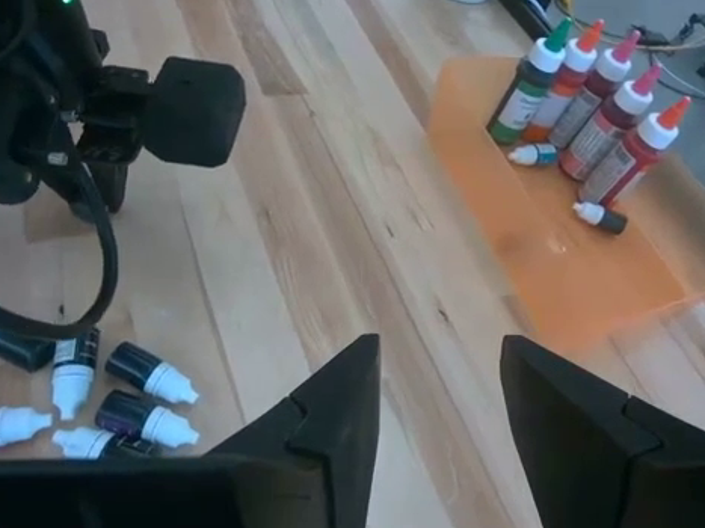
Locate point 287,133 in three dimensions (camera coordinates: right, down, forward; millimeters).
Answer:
(-52, -106, 405)

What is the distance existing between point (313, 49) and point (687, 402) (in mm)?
443

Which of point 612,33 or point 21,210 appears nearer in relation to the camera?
point 21,210

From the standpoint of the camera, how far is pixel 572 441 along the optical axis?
7.0cm

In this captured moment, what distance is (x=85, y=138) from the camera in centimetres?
25.2

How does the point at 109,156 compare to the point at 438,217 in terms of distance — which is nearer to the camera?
the point at 109,156

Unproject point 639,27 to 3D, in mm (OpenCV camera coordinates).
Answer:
(1604, -1323, 2612)

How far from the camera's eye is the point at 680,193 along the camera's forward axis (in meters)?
0.411

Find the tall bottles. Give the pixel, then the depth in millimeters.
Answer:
[586,94], 426 millimeters

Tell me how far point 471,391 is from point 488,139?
180 mm

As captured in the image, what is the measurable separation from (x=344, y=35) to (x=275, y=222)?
0.255 metres

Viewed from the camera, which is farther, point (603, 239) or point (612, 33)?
point (612, 33)

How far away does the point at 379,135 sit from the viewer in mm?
429

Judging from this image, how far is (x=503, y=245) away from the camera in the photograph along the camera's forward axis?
37.1 centimetres

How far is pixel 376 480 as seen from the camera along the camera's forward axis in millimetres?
271

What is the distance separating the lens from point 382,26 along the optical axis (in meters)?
0.526

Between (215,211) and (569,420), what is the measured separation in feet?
1.016

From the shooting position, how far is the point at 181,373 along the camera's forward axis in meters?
0.282
